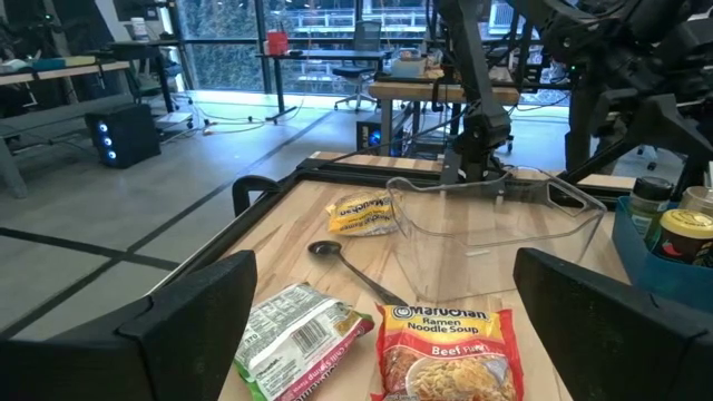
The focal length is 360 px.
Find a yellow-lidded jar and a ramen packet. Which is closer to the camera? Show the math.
Yellow-lidded jar: at (684, 241), depth: about 40.2 cm
Ramen packet: at (449, 357), depth: about 32.6 cm
Depths: 32.6 < 40.2
Answer: ramen packet
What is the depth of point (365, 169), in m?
0.821
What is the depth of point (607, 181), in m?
0.757
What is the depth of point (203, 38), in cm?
501.9
